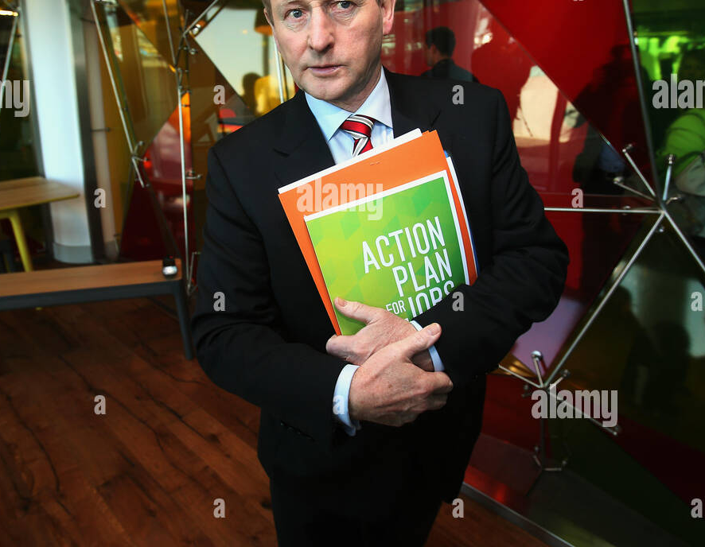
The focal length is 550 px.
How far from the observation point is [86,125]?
205 inches

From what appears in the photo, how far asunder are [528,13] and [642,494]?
1938 millimetres

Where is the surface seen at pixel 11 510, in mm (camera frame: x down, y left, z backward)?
(1009, 1457, -2373)

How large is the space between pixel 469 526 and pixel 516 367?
71 centimetres

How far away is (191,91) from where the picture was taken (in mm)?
3930

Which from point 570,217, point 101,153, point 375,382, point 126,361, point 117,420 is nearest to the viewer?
point 375,382

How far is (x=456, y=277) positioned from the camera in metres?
1.05

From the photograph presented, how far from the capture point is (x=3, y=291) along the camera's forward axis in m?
3.44

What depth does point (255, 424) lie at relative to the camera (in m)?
2.92

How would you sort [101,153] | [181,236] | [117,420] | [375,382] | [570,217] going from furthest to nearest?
[101,153] > [181,236] > [117,420] > [570,217] > [375,382]

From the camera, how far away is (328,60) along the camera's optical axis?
37.0 inches

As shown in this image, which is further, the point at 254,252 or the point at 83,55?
the point at 83,55

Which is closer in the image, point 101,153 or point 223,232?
point 223,232

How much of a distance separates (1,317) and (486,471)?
394 cm

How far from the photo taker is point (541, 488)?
237 centimetres

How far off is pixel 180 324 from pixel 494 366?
10.5ft

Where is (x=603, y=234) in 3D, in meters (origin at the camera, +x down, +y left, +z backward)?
(-0.16, -0.98, -2.16)

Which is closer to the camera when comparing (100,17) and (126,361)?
(126,361)

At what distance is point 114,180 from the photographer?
543 centimetres

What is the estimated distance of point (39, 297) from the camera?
341 cm

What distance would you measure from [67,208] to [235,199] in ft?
17.0

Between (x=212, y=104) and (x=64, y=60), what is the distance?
2266 millimetres

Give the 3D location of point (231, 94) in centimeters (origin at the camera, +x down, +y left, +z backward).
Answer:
(-126, 85, -374)
